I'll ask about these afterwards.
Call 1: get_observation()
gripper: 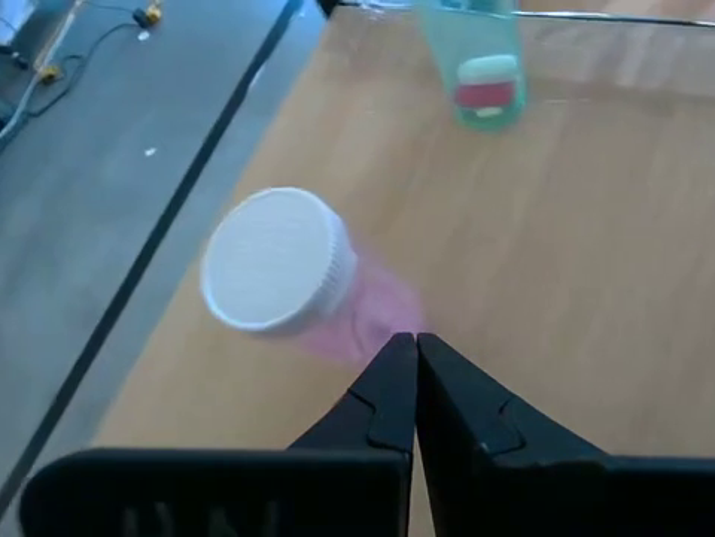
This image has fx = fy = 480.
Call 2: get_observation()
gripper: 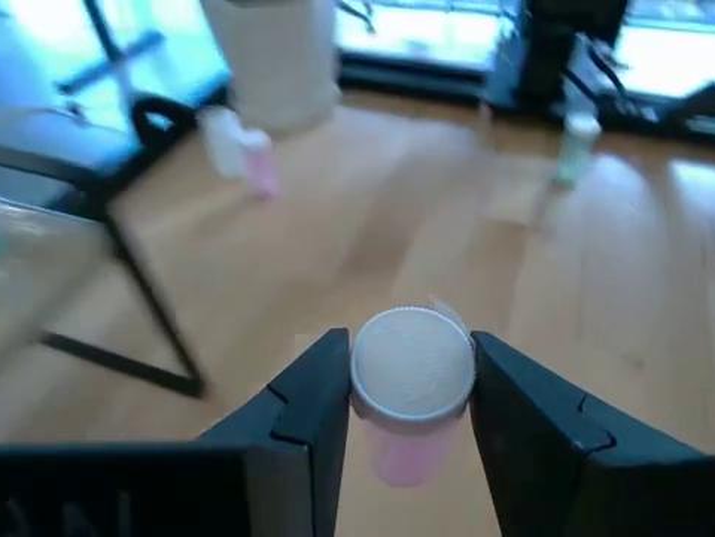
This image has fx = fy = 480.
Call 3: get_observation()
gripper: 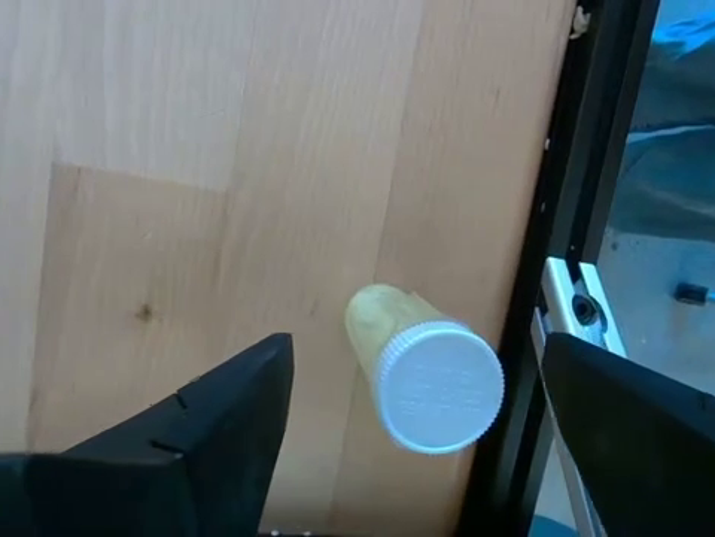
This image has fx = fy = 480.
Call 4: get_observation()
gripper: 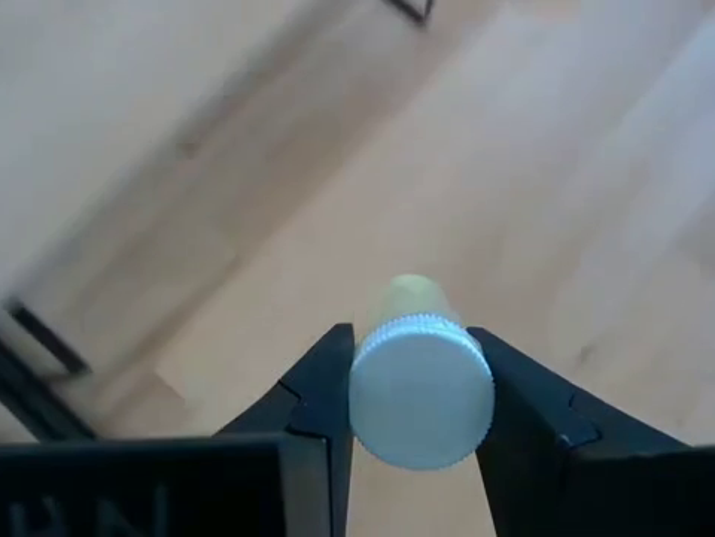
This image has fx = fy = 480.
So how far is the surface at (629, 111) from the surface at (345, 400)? About 42.7 centimeters, straight-line.
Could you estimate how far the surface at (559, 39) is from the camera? About 41.4 centimeters from the camera.
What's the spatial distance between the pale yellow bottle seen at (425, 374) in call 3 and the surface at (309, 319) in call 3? About 6.7 centimeters.
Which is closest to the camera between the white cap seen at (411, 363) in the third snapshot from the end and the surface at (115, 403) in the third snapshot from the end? The white cap seen at (411, 363) in the third snapshot from the end is in front.
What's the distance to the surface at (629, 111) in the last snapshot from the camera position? Its depth is about 40.4 centimeters.
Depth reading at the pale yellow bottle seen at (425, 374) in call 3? The depth is 9.5 centimeters.
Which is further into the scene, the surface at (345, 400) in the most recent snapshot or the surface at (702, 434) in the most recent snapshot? The surface at (702, 434) in the most recent snapshot is further away.
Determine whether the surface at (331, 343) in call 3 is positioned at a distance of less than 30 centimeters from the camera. Yep
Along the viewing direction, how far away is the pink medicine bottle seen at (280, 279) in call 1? That's 8.6 centimeters.
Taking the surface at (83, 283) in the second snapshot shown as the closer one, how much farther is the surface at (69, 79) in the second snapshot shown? About 231.2 centimeters further away.
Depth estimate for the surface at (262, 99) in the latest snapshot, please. 39.5 centimeters, roughly.
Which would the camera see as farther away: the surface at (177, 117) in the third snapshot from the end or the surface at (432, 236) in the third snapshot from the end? That would be the surface at (177, 117) in the third snapshot from the end.
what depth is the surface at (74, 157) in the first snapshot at 209.0 centimeters.
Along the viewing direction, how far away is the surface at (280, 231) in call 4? Around 37.8 centimeters.
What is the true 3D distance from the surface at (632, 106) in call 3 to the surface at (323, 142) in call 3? Close to 10.6 centimeters.
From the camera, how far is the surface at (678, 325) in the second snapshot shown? It's roughly 34.7 centimeters from the lens.
